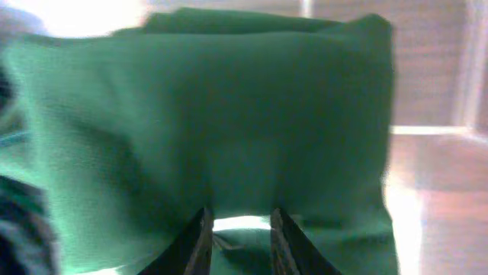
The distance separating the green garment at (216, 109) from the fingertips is 5 centimeters.
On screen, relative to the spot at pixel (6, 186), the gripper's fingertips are lower.
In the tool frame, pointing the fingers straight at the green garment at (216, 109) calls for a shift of 1 centimeter left and 4 centimeters up.
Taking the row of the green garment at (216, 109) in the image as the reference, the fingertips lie below it.
